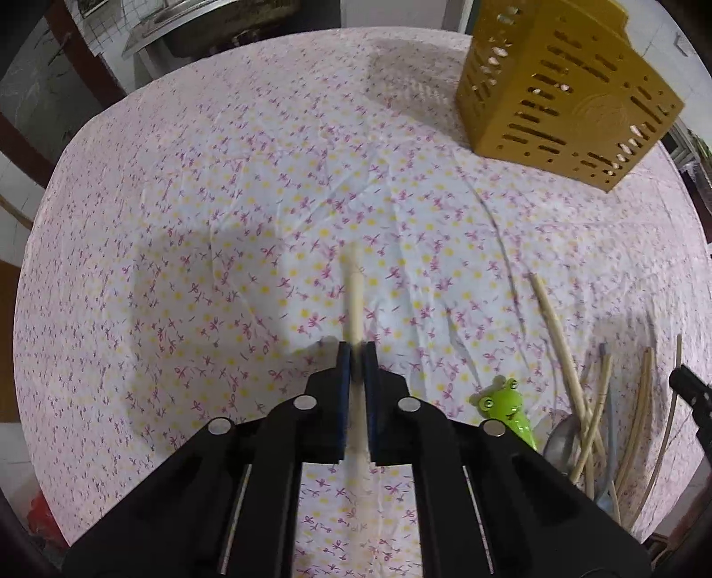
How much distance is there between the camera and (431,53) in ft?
0.571

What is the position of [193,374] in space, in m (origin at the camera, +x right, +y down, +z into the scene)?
(-0.073, 0.041, 0.103)

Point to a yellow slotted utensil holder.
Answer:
[561, 85]

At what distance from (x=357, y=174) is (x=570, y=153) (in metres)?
0.138

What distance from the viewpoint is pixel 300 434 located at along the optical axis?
6.1 centimetres

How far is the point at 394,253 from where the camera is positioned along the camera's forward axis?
0.120 meters

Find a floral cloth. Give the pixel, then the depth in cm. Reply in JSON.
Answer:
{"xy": [222, 200], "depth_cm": 12.6}

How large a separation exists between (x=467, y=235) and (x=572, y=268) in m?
0.072

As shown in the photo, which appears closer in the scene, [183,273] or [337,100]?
[183,273]

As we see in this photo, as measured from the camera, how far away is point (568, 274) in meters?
0.120

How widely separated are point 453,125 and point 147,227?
0.195m

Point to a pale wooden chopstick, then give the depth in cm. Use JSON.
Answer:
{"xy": [356, 306], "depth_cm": 11.4}

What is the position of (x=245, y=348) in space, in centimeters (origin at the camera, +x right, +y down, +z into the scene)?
(-4.7, 2.8, 10.8)

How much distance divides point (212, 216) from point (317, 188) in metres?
0.056

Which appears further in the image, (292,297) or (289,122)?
(289,122)

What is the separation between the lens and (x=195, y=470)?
0.044 metres

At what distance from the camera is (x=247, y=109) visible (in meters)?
0.146

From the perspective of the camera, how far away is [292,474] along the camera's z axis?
4.6cm

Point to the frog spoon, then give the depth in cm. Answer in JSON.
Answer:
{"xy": [505, 407], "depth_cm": 10.0}

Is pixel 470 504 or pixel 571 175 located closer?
pixel 470 504

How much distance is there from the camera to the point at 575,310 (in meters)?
0.114
